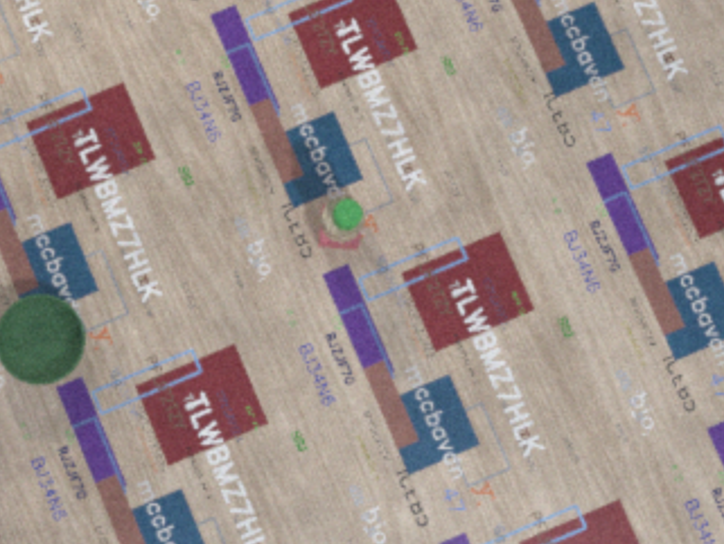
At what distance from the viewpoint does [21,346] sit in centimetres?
139.1

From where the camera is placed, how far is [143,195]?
1.423 m

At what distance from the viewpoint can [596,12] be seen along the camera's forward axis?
1.488 metres

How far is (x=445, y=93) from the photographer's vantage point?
1.464 metres

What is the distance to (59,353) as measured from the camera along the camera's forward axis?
139.4cm
